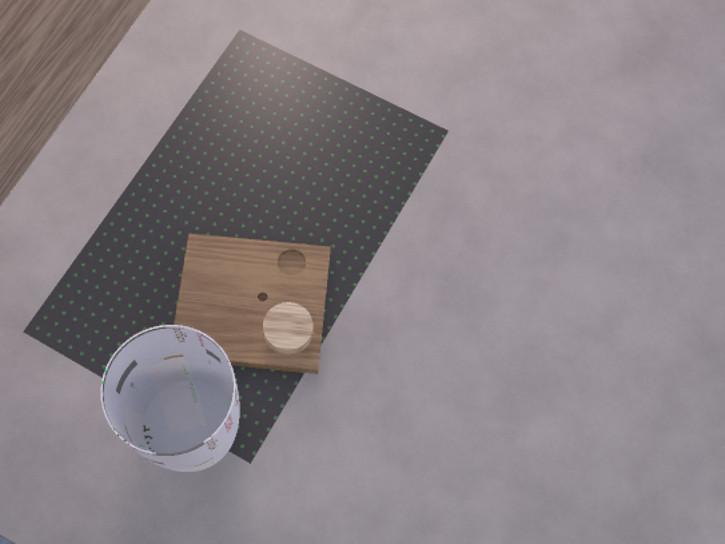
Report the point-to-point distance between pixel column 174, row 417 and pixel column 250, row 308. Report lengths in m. 0.10
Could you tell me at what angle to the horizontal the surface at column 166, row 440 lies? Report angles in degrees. 0
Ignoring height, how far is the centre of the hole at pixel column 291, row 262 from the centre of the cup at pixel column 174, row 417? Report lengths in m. 0.15
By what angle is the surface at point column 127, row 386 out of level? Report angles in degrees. 87
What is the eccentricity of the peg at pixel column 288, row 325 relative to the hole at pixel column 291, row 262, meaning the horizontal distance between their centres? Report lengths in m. 0.06
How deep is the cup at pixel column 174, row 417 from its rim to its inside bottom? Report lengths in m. 0.10
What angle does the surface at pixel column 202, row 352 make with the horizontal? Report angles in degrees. 88
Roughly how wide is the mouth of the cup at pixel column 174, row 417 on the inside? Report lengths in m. 0.08
